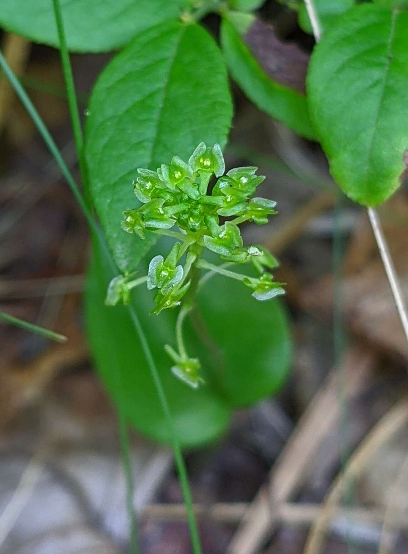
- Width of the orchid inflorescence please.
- 0.029 metres
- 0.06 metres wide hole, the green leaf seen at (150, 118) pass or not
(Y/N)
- Y
